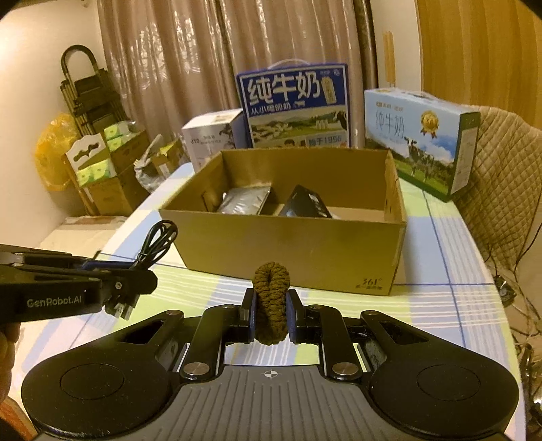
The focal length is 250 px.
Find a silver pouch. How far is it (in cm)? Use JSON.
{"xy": [242, 202], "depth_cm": 47.2}
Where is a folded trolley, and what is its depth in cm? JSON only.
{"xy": [91, 101], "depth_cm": 133.6}
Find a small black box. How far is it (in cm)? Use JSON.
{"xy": [305, 205], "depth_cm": 38.7}
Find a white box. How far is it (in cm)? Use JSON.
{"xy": [212, 135], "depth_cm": 52.2}
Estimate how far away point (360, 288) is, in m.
0.33
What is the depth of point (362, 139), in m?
1.32
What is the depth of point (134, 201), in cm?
120.5
